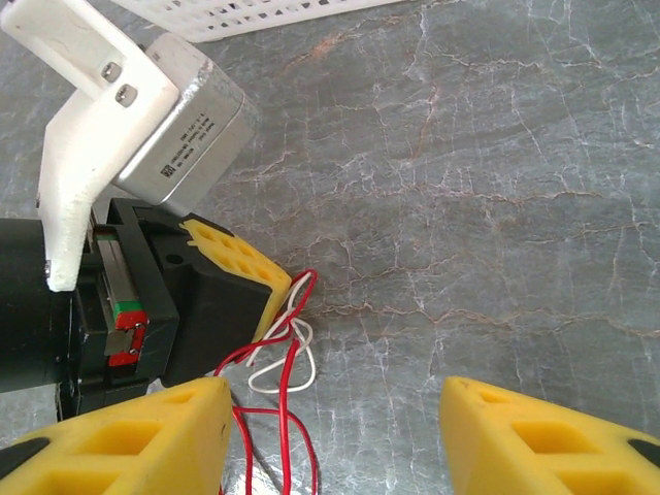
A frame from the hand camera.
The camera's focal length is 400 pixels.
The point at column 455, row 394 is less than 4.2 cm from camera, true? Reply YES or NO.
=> NO.
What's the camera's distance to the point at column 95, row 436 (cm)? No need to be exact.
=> Roughly 7 cm.
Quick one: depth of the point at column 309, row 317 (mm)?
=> Roughly 201 mm.
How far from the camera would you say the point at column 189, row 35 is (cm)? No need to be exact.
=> Roughly 28 cm.
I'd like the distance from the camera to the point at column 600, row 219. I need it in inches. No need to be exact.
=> Roughly 6 in.
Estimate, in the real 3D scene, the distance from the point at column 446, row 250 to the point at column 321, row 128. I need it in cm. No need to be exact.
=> Roughly 10 cm.
